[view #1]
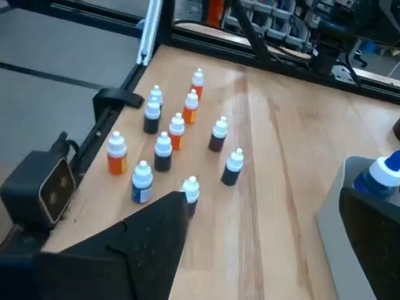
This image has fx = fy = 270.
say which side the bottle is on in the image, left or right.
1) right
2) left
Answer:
1)
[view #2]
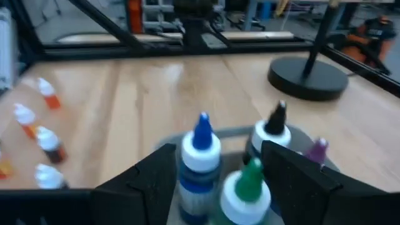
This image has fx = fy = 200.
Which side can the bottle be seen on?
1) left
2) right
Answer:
1)
